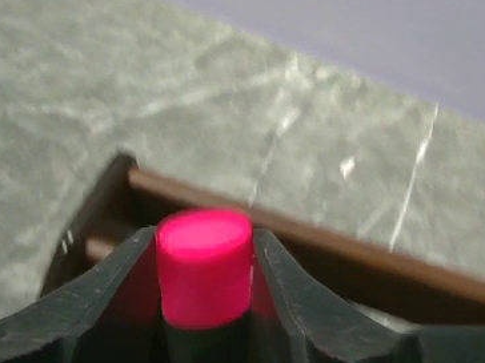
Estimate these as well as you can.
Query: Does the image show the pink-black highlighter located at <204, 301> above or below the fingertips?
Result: Below
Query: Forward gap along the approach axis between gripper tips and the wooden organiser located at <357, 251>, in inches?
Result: 0.7 in
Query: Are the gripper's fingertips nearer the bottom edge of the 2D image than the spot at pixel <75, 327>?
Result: Nope
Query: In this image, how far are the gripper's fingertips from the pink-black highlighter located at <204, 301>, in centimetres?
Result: 2.1 cm
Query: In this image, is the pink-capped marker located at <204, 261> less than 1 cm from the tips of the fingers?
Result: Nope
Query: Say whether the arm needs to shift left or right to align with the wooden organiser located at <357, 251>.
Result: Right
